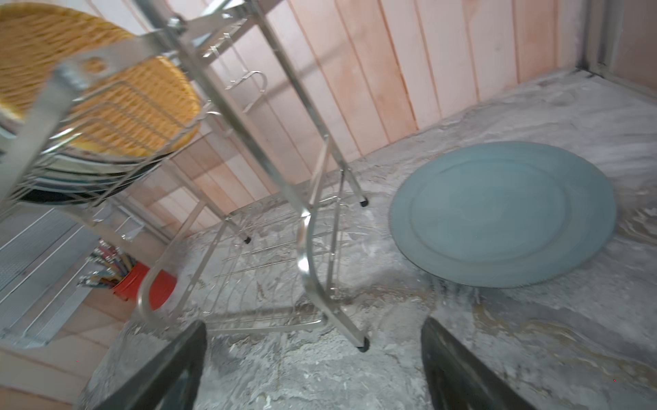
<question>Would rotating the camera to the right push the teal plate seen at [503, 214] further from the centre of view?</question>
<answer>no</answer>
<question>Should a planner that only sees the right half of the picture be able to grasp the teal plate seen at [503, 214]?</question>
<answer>yes</answer>
